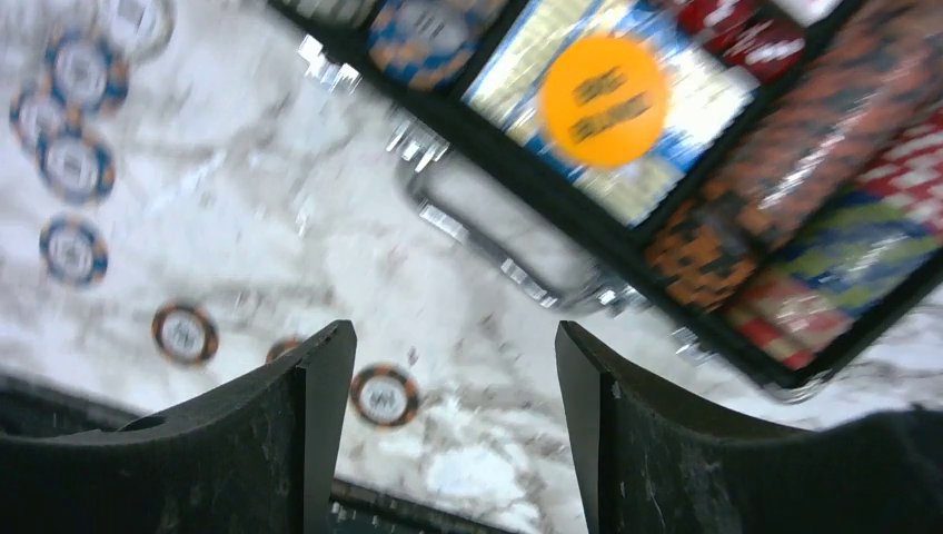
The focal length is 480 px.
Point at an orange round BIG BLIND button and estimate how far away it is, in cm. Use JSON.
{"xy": [604, 89], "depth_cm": 18.3}
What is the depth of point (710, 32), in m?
0.18
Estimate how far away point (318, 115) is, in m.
0.23
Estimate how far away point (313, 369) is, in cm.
10.9
